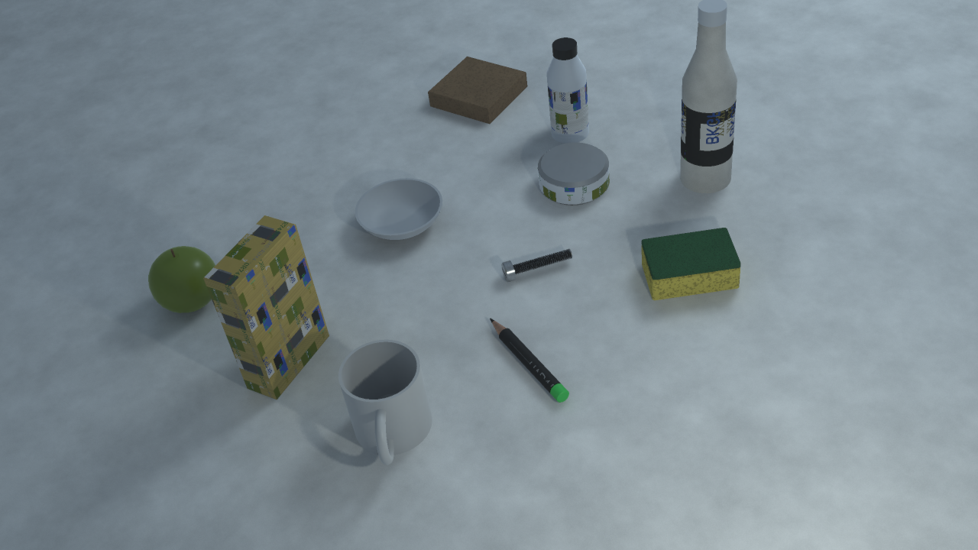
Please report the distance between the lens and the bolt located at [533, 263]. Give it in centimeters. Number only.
119
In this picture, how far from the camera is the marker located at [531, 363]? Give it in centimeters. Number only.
109
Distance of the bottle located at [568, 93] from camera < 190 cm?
yes
